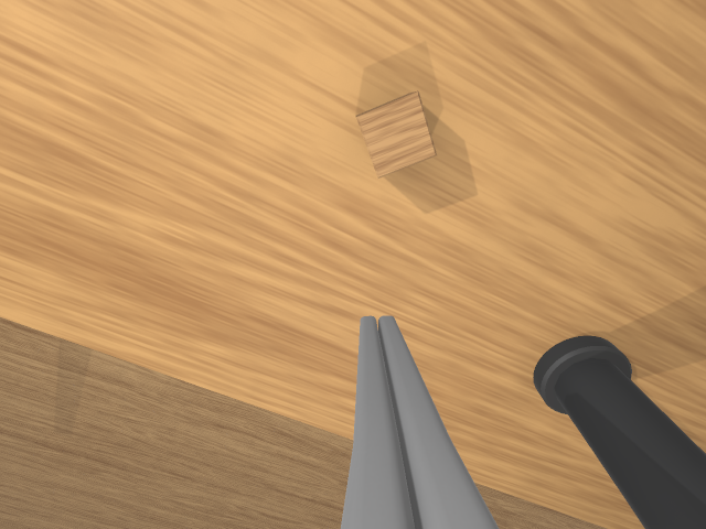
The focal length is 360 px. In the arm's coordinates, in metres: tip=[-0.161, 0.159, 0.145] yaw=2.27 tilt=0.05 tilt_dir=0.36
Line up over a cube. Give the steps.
Cube: at (397, 135)
Spot straight below the gripper: (363, 203)
Offset right in the picture ≈ 0.023 m
Offset up in the picture ≈ 0.058 m
Picture right, in the arm's axes = (cos(yaw), sin(yaw)) = (cos(2.27), sin(2.27)) = (-0.644, 0.765)
Picture up, in the arm's axes = (-sin(yaw), cos(yaw)) = (-0.765, -0.644)
Move = offset right × picture right + offset up × picture up = 0.023 × (-0.644, 0.765) + 0.058 × (-0.765, -0.644) = (-0.059, -0.020) m
Target = tip + move = (-0.161, 0.159) + (-0.059, -0.020) = (-0.220, 0.139) m
Distance to move = √((-0.059)² + (-0.020)²) = 0.062 m
Lined up already (within 0.02 m)? 0.062 ≥ 0.02, so no
